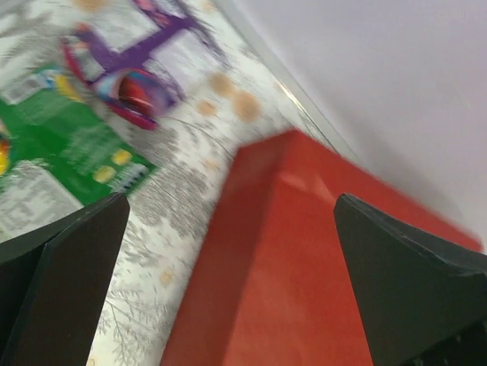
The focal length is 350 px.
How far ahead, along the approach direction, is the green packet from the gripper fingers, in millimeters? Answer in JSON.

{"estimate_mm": 110}

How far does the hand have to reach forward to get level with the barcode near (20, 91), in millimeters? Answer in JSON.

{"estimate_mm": 153}

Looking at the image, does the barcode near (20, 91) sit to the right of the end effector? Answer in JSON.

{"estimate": false}

